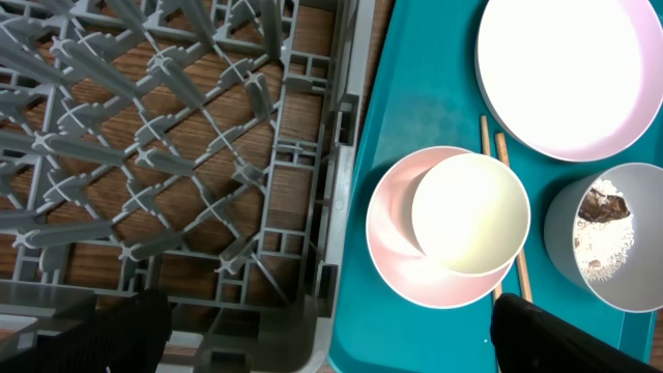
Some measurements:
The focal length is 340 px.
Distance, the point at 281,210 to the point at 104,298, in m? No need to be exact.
Close to 0.15m.

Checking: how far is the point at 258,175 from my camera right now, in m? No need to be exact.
0.25m or so.

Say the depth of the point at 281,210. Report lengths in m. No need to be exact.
It's 0.28m away.

